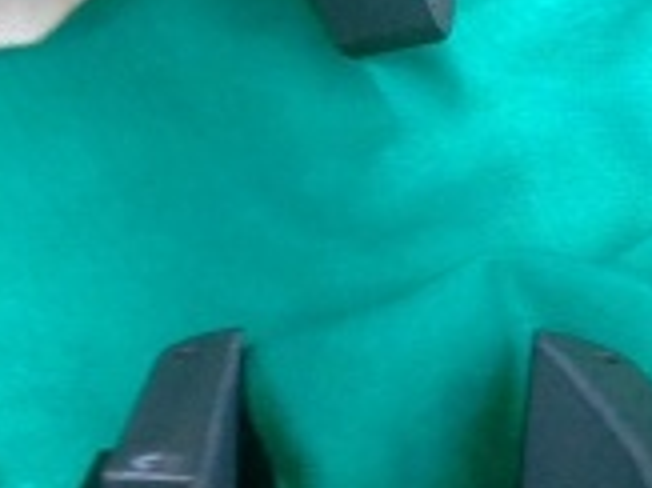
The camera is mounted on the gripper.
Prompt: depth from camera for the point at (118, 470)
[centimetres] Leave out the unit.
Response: 6.6

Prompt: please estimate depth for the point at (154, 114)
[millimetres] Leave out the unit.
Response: 129

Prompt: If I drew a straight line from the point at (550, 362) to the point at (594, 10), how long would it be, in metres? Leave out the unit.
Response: 0.088

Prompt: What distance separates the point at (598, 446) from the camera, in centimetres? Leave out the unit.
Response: 7.4

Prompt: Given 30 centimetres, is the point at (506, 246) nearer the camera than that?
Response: yes

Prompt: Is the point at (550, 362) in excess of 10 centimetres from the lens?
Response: no

